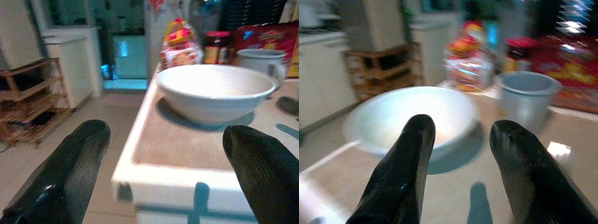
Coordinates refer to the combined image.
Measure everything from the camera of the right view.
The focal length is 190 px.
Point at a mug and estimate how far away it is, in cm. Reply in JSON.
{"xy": [528, 95], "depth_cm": 25.6}
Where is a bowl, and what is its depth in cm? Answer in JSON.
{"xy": [402, 109], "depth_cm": 29.0}
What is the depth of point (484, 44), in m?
0.416
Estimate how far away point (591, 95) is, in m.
0.316
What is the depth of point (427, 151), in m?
0.083
